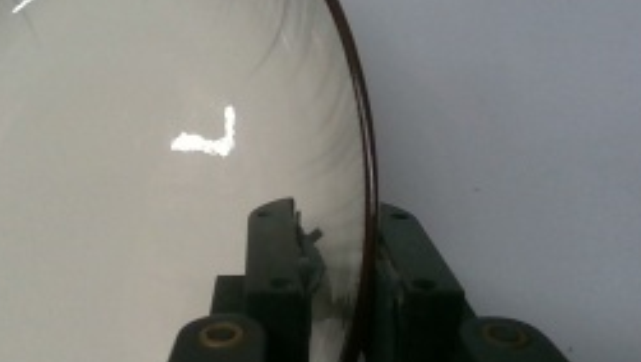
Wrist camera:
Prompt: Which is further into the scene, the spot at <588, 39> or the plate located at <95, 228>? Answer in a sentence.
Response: Of the spot at <588, 39> and the plate located at <95, 228>, the one sitting further away is the plate located at <95, 228>.

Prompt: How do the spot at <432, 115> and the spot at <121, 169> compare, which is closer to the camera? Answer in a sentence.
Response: Measured from the camera, the closer of the spot at <432, 115> and the spot at <121, 169> is the spot at <432, 115>.

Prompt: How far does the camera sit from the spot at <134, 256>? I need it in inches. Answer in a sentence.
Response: The estimated depth of the spot at <134, 256> from the camera is 5.6 inches.

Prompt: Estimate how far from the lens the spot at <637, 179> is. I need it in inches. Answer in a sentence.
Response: The spot at <637, 179> has a depth from the camera of 4.1 inches.

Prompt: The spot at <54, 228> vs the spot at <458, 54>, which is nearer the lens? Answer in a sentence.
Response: When the spot at <54, 228> and the spot at <458, 54> are compared by distance to the camera, the closer is the spot at <458, 54>.

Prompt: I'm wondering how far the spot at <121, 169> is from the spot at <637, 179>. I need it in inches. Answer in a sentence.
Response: The distance from the spot at <637, 179> to the spot at <121, 169> is 4.8 inches.

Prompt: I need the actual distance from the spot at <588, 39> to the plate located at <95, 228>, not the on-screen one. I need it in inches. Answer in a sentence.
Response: Taking depth into account, the spot at <588, 39> and the plate located at <95, 228> are 5.0 inches apart.

